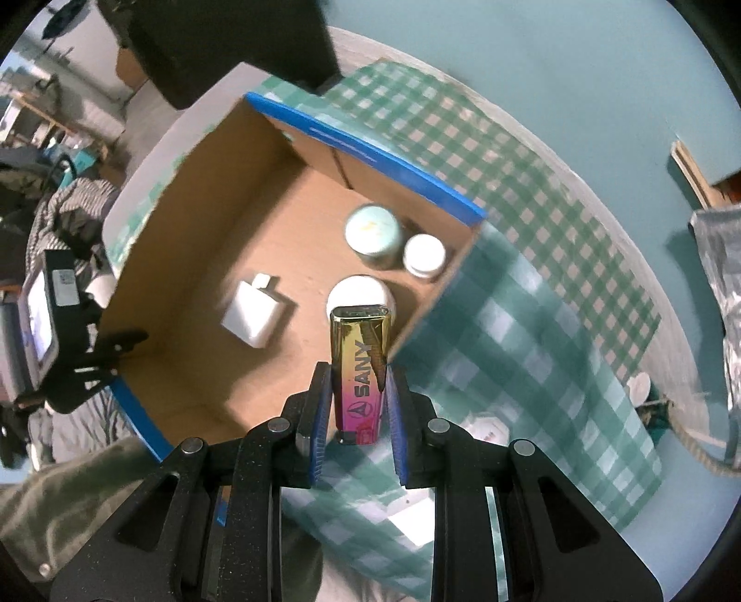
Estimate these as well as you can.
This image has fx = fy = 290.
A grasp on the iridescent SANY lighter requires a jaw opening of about 22 mm.
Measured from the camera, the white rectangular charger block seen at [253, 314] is 256 mm away.
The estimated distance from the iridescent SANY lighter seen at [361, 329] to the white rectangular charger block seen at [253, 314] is 177 mm.
